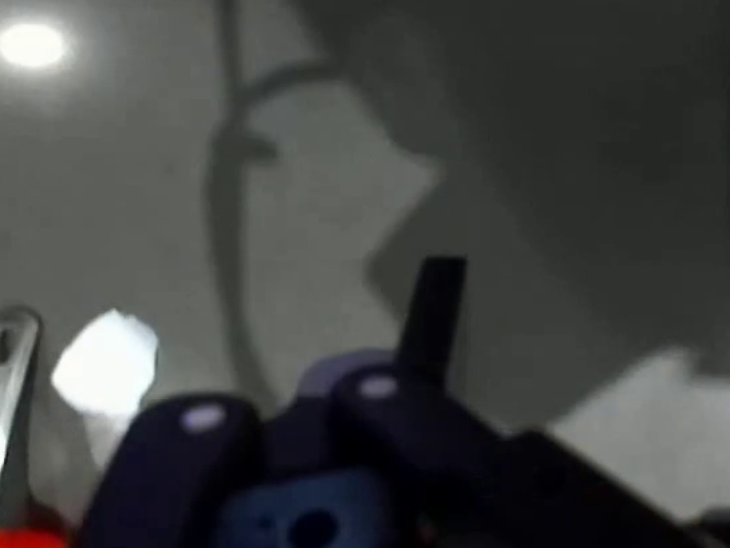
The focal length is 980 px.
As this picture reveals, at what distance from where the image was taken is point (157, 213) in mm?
371

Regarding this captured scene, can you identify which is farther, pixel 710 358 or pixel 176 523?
pixel 710 358

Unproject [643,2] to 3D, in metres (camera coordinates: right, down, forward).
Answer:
(0.087, -0.086, 0.295)

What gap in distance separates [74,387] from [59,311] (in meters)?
0.029

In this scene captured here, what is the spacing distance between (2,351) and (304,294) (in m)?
0.120

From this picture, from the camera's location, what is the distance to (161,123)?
1.194 ft

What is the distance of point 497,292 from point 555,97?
6.9 cm

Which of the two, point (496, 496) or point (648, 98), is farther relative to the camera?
point (648, 98)

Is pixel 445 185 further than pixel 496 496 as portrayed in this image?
Yes

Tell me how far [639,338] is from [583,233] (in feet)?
0.129

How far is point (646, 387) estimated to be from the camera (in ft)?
1.044

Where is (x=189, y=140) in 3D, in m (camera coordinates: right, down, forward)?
(-0.060, -0.048, 0.361)

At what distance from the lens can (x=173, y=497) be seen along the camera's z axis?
10.1 centimetres

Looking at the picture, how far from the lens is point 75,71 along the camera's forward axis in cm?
37.2

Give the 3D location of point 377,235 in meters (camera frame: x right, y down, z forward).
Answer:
(0.005, -0.013, 0.343)

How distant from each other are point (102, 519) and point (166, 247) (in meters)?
0.278

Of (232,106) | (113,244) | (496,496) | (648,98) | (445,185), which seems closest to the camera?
(496,496)

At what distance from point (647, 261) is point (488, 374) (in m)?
0.068

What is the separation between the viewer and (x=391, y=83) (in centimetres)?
33.0

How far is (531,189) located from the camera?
0.320 meters

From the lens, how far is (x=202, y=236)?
1.203 ft

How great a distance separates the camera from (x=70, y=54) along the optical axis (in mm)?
371

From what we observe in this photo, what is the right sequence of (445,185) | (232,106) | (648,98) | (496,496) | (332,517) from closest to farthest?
1. (496,496)
2. (332,517)
3. (648,98)
4. (445,185)
5. (232,106)
